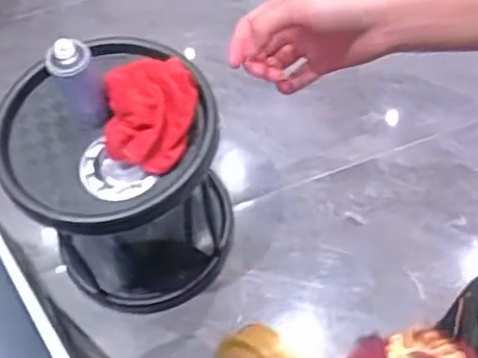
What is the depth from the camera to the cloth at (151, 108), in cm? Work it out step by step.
Opposite edges: (151, 57), (151, 174)
Physical size across the line of sight ~ 19.4 cm
Size in the image = 174 - 57 = 117 px
Focal length ~ 670 px
Depth = focal length * physical size / size in the image = 670 * 19.4 / 117 = 111.1 cm
